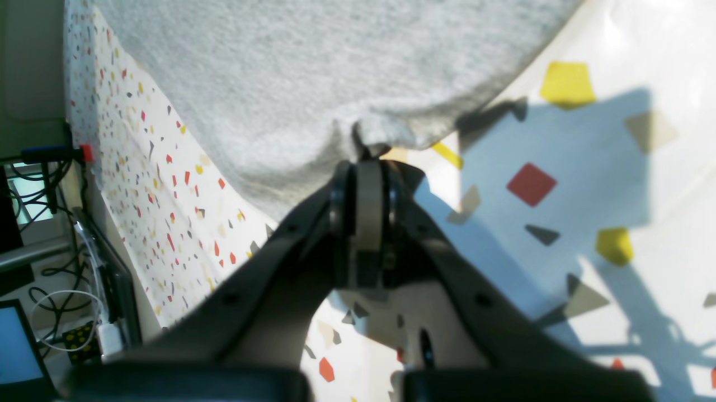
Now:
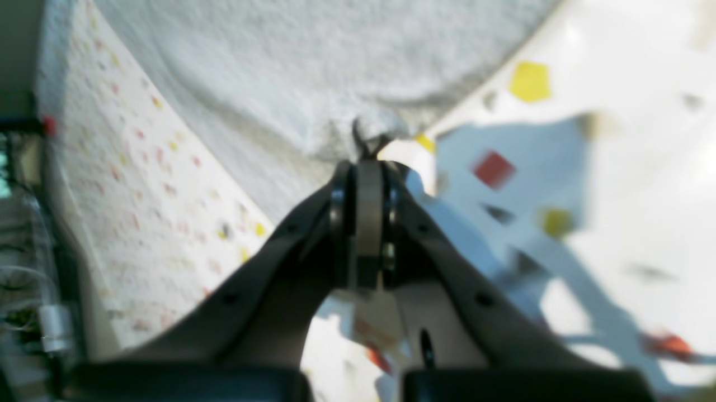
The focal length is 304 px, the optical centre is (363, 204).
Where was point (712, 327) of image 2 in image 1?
out of view
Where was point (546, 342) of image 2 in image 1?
on the gripper
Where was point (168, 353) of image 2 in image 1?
on the gripper
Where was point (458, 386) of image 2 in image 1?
on the gripper
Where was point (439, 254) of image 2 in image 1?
on the gripper
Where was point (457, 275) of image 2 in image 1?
on the gripper
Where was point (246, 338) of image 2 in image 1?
on the gripper
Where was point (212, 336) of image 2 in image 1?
on the gripper
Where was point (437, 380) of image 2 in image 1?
on the gripper
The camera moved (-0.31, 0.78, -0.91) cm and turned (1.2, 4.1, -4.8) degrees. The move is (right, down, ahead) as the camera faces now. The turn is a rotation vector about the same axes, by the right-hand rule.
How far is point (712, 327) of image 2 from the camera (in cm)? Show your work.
Same point in image 1: out of view, so can't triangulate
Estimated depth ≈ 8.1 cm
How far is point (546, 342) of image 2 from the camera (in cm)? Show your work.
Same point in image 1: it moves with the camera, so can't triangulate
Estimated depth ≈ 5.5 cm
